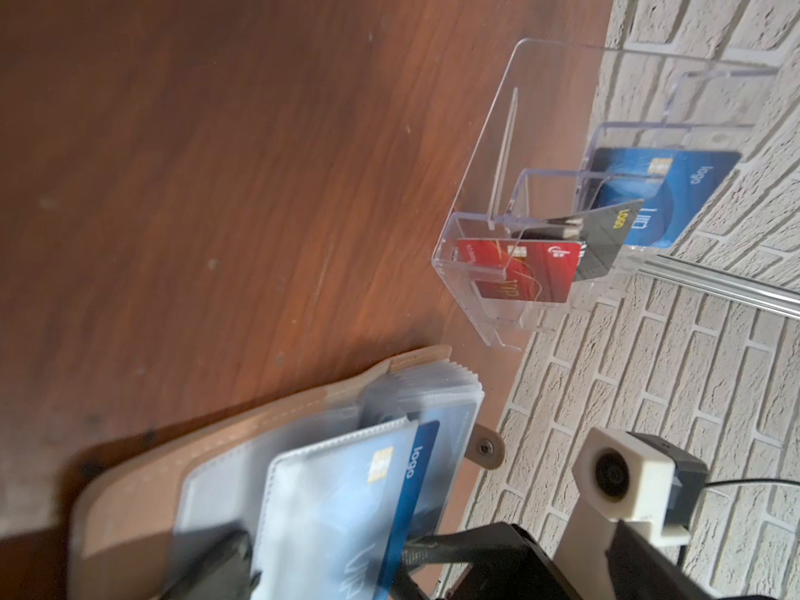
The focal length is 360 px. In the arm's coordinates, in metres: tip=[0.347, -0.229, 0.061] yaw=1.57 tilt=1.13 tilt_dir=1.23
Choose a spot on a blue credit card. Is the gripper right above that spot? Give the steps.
Blue credit card: pixel (696, 172)
Spot straight below the gripper: (324, 477)
Offset right in the image: about 0.158 m
Offset up in the image: about 0.041 m
Image right, in the arm's axes = (cos(yaw), sin(yaw)) = (cos(1.57), sin(1.57)) = (0.001, 1.000)
Image up, in the arm's axes = (-sin(yaw), cos(yaw)) = (-1.000, 0.001)
Move = offset right * image right + offset up * image up = 0.158 * (0.001, 1.000) + 0.041 * (-1.000, 0.001) = (-0.041, 0.158) m
Goal = tip + move = (0.347, -0.229) + (-0.041, 0.158) = (0.306, -0.071) m
Distance to move = sqrt((-0.041)^2 + 0.158^2) = 0.163 m
Lined up (within 0.02 m)? 0.163 >= 0.02, so no
